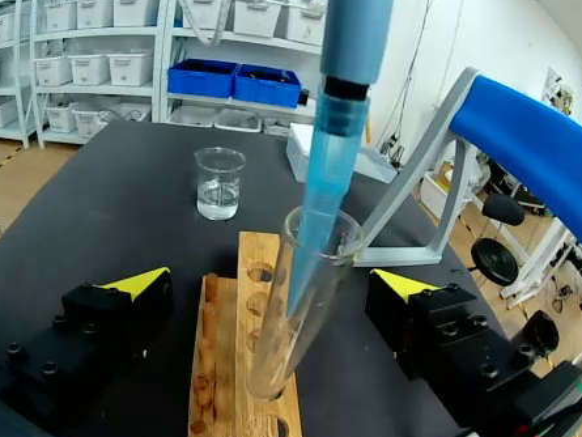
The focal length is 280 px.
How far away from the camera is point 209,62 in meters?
1.822

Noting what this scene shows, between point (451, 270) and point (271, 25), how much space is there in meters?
1.526

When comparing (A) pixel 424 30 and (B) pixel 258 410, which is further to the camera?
(A) pixel 424 30

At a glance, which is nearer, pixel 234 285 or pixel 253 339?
pixel 253 339

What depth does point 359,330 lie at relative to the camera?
10.96 inches

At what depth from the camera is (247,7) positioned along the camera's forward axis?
1.182 metres

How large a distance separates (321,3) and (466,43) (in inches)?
74.76

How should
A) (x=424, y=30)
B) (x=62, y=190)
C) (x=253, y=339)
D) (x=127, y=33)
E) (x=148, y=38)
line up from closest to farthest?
1. (x=253, y=339)
2. (x=62, y=190)
3. (x=127, y=33)
4. (x=148, y=38)
5. (x=424, y=30)

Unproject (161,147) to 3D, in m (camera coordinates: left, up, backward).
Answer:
(0.258, 0.136, -0.493)

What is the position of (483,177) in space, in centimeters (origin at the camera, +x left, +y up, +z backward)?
(-207.4, 35.0, -241.8)

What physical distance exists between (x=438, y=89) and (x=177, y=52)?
7.932 ft

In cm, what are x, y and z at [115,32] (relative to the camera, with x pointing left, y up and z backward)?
(111.6, 114.5, -118.5)

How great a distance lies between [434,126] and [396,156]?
101.64 inches

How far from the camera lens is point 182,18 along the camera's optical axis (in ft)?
4.332

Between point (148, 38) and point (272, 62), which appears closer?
point (148, 38)

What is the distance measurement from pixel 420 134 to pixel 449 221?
2621 millimetres

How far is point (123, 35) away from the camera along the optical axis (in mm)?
1463

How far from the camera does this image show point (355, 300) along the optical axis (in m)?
0.311

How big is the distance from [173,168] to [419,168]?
38.7 centimetres

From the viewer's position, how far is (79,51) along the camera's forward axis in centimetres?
145.7

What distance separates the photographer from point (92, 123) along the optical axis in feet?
4.979

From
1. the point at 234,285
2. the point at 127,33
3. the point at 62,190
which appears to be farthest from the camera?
the point at 127,33

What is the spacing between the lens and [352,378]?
23.1 cm
